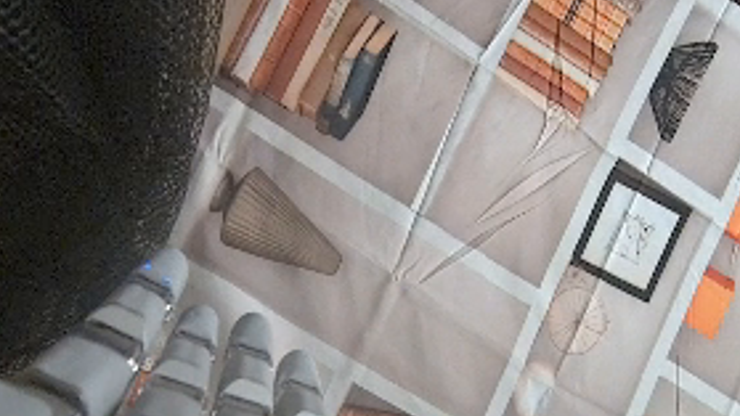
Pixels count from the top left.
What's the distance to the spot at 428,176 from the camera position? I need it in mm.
612

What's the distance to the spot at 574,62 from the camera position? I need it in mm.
663

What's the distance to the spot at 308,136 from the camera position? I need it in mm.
596

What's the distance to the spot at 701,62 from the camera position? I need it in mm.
692

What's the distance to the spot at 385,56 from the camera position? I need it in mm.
624

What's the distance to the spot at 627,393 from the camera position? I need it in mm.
615

